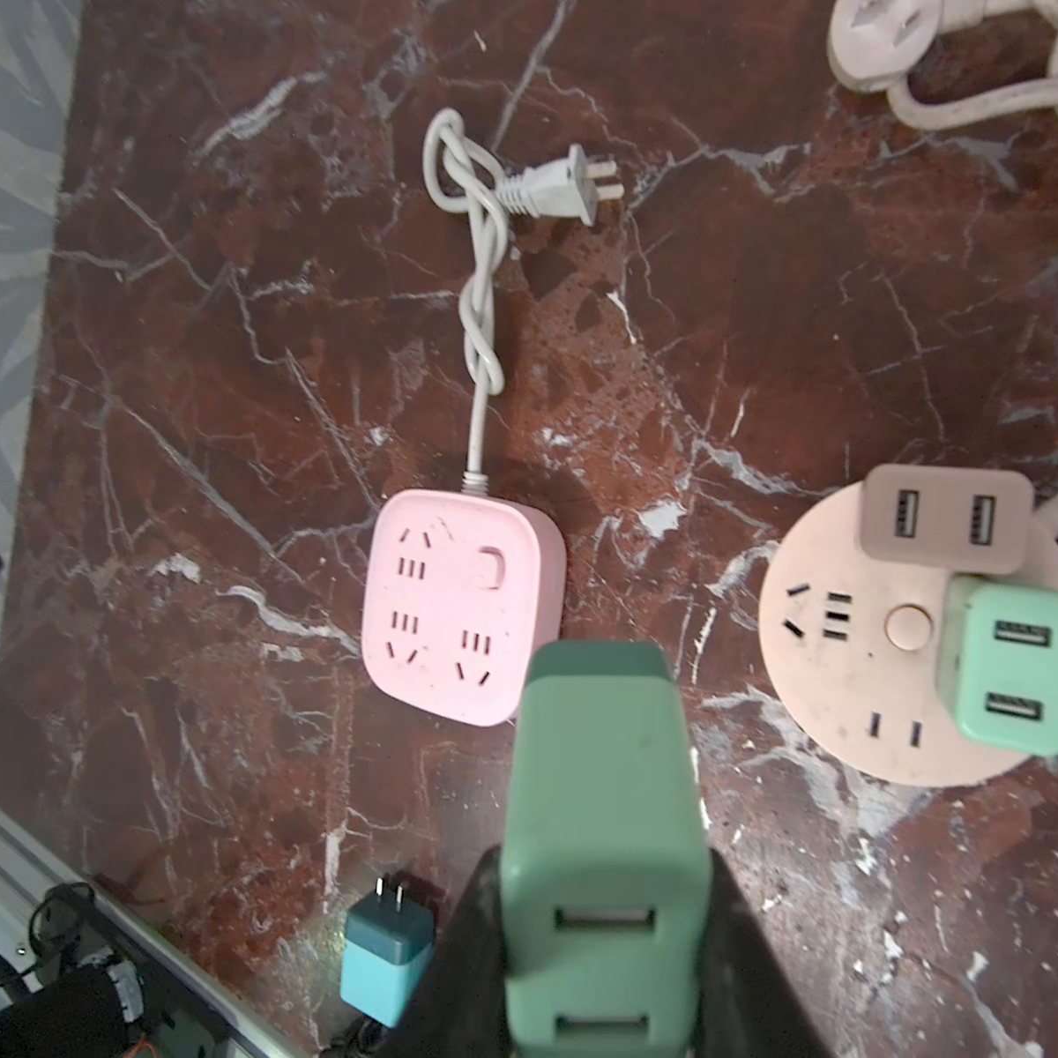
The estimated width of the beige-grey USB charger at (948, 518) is twenty-six millimetres.
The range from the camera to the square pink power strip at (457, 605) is two hundred seventy-nine millimetres.
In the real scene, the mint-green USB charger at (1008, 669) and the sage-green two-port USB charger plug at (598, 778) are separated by one hundred thirty-three millimetres, point to point.
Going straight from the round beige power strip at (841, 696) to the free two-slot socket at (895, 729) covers twenty millimetres.
